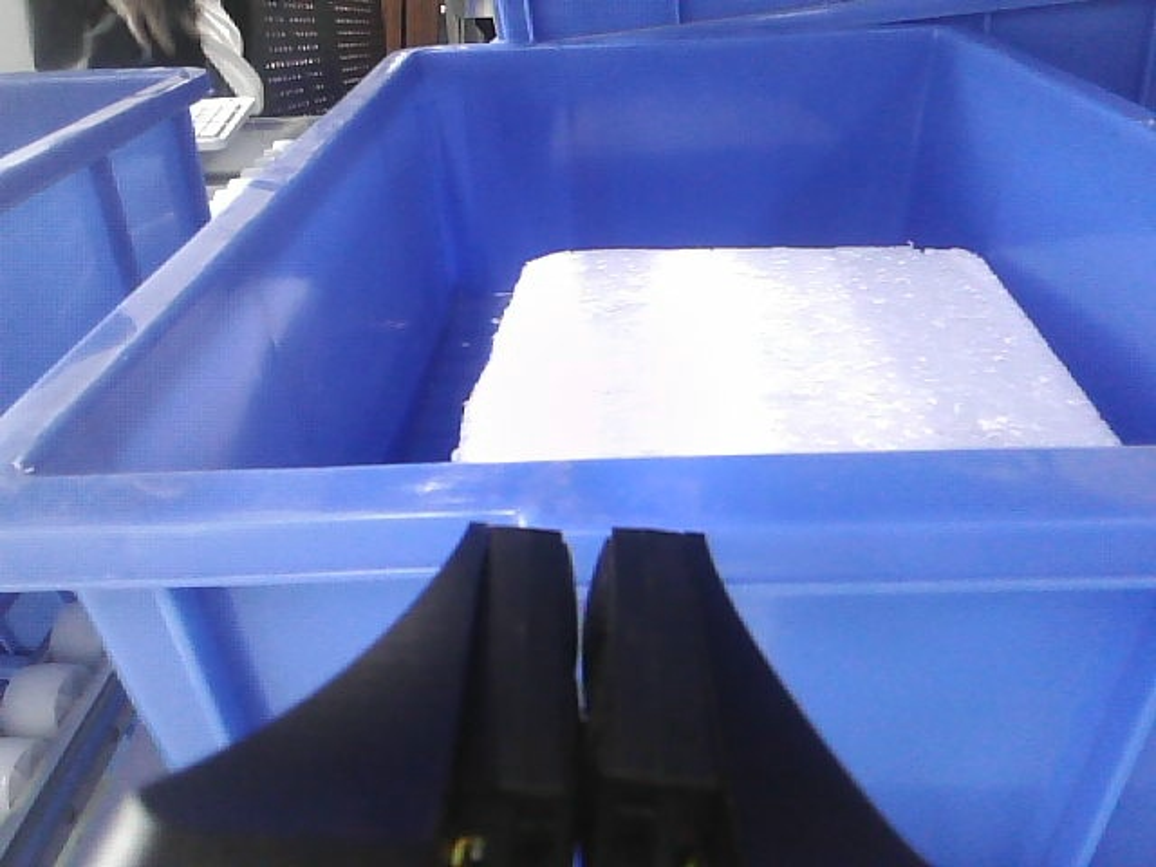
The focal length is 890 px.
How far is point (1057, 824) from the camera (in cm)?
21.8
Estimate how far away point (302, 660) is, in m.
0.19
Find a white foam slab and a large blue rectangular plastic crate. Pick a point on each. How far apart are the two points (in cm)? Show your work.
White foam slab: pixel (633, 353), depth ~ 39.3 cm
Large blue rectangular plastic crate: pixel (226, 577), depth ~ 16.2 cm
Difference in the image plane ~ 10.6 cm
Depth difference = 39.3 - 16.2 = 23.1 cm
Straight-line distance = sqrt(difference in the image plane**2 + depth difference**2) = sqrt(10.6**2 + 23.1**2) = 25.4 cm
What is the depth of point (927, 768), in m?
0.21
